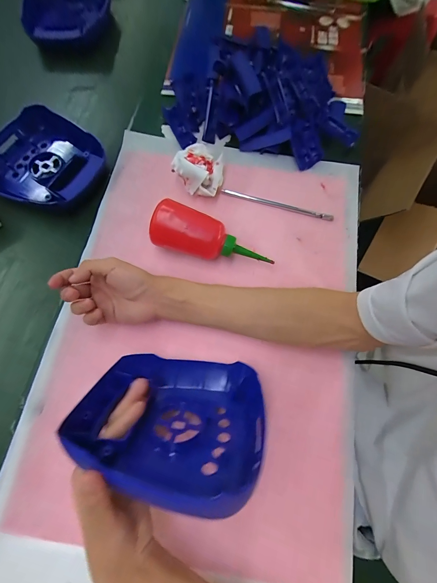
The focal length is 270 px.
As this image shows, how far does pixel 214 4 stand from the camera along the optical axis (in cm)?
54.2

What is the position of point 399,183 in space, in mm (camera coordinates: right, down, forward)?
(815, -485, 1234)

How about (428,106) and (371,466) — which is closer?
(371,466)

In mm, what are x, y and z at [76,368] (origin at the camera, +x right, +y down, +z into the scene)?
(-187, 102, 361)

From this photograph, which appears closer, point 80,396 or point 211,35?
point 80,396

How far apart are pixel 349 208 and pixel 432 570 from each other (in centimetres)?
43.2

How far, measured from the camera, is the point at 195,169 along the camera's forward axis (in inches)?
15.20

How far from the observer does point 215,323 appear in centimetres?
34.3

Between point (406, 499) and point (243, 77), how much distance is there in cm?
62.6

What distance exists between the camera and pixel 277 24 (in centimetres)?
55.7

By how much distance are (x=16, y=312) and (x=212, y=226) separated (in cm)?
30.6

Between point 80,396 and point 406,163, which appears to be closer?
point 80,396

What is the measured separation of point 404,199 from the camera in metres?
1.307

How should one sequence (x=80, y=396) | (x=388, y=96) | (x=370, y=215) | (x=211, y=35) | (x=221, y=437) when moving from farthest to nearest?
1. (x=370, y=215)
2. (x=388, y=96)
3. (x=211, y=35)
4. (x=80, y=396)
5. (x=221, y=437)

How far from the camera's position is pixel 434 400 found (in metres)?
0.297

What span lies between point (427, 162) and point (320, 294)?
1215mm

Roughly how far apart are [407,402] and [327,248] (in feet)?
0.749

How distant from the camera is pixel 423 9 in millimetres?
1268

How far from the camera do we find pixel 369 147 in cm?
104.2

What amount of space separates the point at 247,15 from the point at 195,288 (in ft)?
1.984

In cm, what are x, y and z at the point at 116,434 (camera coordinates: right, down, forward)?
(-9.2, 12.9, 24.7)

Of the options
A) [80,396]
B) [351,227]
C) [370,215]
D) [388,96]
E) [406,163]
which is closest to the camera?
[80,396]

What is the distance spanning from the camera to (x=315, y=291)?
13.00 inches
